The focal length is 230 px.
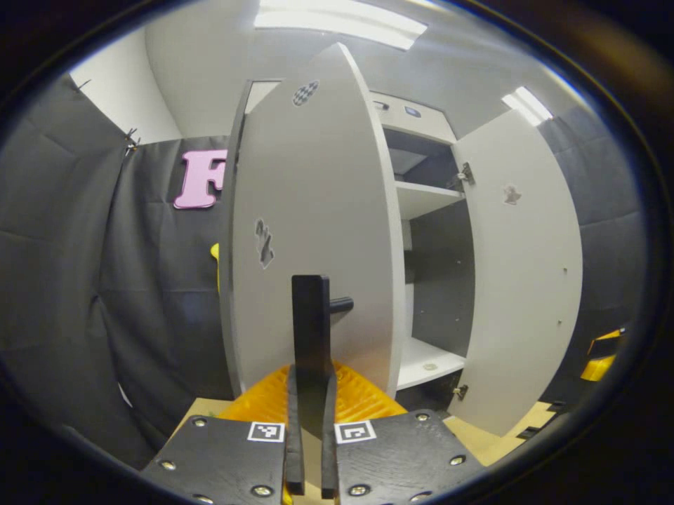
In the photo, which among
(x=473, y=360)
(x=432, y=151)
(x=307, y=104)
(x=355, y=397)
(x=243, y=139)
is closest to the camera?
(x=355, y=397)

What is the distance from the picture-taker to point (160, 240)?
27.19 inches

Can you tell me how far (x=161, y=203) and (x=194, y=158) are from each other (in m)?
0.28

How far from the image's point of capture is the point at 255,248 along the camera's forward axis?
10.09 inches

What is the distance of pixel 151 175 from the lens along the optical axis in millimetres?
691

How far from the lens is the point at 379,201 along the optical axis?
14.5cm

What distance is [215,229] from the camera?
795 millimetres

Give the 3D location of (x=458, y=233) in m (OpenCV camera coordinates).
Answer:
(0.318, -0.055, 0.526)

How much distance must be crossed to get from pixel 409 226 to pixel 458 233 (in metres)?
0.23

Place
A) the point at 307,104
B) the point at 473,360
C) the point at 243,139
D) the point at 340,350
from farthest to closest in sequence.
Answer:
the point at 473,360 > the point at 243,139 > the point at 307,104 > the point at 340,350

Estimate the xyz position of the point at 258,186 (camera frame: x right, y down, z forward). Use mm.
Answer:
(-99, -96, 263)

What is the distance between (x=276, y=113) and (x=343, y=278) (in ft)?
0.90

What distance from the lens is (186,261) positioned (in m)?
0.73

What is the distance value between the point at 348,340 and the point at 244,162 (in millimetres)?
314

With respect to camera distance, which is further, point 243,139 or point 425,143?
point 425,143

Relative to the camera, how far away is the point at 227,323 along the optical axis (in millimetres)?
288

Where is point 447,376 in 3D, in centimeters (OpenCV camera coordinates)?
(33.2, 39.5, 49.4)

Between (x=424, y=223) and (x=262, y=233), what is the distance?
1.836ft

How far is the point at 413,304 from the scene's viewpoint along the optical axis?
72.4cm

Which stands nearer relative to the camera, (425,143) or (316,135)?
(316,135)

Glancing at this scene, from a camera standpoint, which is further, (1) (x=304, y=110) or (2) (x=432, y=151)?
(2) (x=432, y=151)

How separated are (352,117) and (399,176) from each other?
63.7 cm

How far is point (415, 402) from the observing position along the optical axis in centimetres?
52.3
